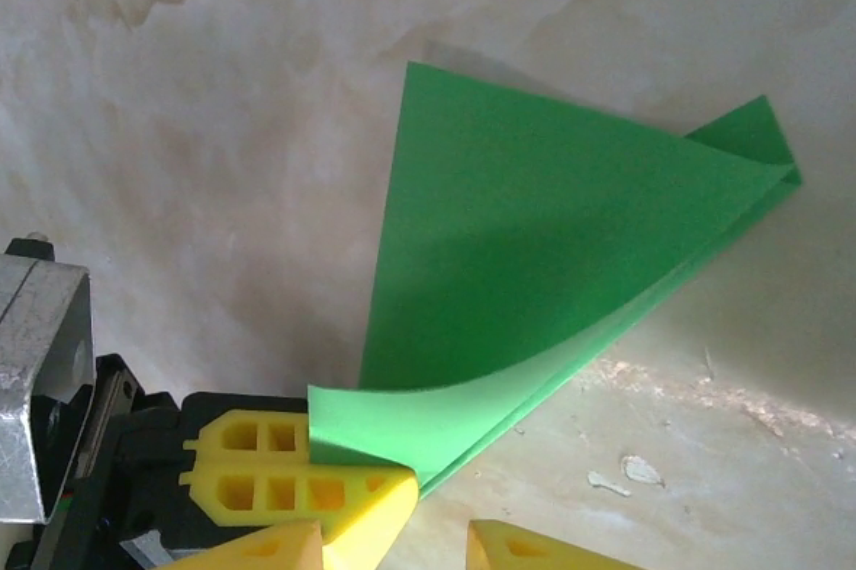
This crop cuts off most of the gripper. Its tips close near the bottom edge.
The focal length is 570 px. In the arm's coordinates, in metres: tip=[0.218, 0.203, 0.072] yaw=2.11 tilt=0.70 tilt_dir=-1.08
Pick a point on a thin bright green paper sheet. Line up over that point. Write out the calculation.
Thin bright green paper sheet: pixel (547, 218)
Going straight down, the gripper lands at: (564, 396)
Error right in the picture ≈ -0.008 m
Error up in the picture ≈ 0.042 m
Picture right, in the arm's axes = (cos(yaw), sin(yaw)) = (cos(2.11), sin(2.11)) = (-0.513, 0.858)
Picture up, in the arm's axes = (-sin(yaw), cos(yaw)) = (-0.858, -0.513)
Move = error right × picture right + error up × picture up = -0.008 × (-0.513, 0.858) + 0.042 × (-0.858, -0.513) = (-0.032, -0.028) m
Target = tip + move = (0.218, 0.203) + (-0.032, -0.028) = (0.186, 0.175) m
Length of the move = √((-0.032)² + (-0.028)²) = 0.043 m
Lined up to begin with (within 0.02 m)? 0.043 ≥ 0.02, so no
